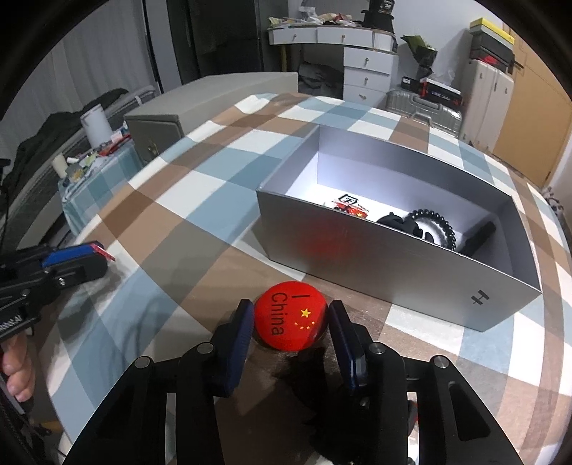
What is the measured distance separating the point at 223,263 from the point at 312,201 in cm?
9.4

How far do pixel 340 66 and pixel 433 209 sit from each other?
1987 millimetres

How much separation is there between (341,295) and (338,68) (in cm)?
207.8

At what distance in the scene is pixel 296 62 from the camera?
4.864 feet

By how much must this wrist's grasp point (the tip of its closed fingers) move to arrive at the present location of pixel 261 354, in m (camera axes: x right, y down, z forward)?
(-0.020, 0.028, -0.008)

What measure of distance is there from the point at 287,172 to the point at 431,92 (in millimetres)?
1319

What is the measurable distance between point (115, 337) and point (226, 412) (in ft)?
0.354

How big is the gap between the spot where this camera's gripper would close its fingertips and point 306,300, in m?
0.011

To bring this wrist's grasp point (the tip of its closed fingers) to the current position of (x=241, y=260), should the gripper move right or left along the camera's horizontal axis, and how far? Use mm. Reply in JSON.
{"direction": "left", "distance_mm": 39}

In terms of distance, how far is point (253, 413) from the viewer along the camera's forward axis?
99mm

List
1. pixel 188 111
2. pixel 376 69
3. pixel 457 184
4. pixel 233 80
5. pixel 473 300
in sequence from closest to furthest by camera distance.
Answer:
pixel 473 300
pixel 457 184
pixel 188 111
pixel 233 80
pixel 376 69

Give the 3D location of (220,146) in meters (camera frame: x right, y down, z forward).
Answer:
(-0.103, -0.145, 0.279)

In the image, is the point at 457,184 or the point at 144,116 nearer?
the point at 457,184

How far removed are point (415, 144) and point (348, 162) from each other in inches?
7.76

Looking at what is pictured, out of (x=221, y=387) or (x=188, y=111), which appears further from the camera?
(x=188, y=111)

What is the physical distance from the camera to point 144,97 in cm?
102.1

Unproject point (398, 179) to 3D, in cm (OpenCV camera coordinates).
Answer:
(8.9, -5.8, 16.5)

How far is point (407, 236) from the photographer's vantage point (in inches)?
3.52

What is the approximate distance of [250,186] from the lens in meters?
0.217

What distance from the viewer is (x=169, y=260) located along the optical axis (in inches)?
6.52

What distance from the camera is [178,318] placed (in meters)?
0.135

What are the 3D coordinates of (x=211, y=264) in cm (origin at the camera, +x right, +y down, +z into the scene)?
(-6.3, 1.2, 16.2)

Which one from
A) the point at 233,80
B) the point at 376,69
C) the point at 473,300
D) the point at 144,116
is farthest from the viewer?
the point at 376,69

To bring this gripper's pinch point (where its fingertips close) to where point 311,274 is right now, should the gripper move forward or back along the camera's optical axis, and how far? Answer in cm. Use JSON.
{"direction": "forward", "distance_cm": 2.2}

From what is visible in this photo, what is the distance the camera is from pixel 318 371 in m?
0.110

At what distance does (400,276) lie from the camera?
111mm

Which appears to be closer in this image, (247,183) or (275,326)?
(275,326)
